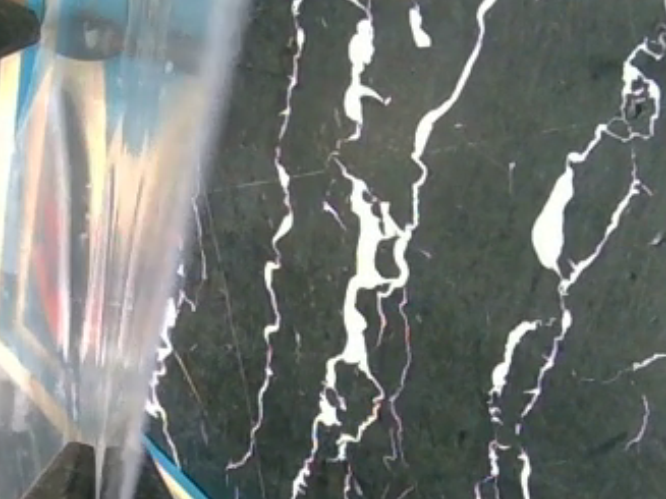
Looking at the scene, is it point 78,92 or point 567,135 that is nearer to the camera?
point 567,135

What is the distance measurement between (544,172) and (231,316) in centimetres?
13.6

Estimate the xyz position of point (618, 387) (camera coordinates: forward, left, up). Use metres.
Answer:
(0.248, -0.073, -0.037)

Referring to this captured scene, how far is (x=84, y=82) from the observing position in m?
0.358

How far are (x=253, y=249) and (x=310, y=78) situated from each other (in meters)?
0.065

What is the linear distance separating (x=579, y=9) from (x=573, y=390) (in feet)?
0.320

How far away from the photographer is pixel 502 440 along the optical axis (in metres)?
0.273

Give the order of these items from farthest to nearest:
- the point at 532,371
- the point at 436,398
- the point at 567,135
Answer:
the point at 436,398
the point at 532,371
the point at 567,135

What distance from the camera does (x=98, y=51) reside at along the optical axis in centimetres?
34.7

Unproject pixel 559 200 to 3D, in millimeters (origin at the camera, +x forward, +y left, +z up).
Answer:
(246, -56, 12)

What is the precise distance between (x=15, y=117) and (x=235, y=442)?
0.181m

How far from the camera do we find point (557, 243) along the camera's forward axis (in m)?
0.249

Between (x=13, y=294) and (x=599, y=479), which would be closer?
(x=599, y=479)

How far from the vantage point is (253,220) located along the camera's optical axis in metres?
0.315

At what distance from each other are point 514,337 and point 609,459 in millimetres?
41

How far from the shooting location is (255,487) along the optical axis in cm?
35.1

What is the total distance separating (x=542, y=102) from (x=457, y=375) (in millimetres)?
84

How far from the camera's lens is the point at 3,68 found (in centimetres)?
39.3

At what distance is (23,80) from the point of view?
1.257 ft

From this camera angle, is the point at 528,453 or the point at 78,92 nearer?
the point at 528,453

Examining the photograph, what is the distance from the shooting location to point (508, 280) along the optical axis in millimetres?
259

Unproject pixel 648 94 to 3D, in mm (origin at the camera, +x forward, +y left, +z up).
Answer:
(227, -70, 34)

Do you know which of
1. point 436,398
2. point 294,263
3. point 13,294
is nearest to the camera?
point 436,398
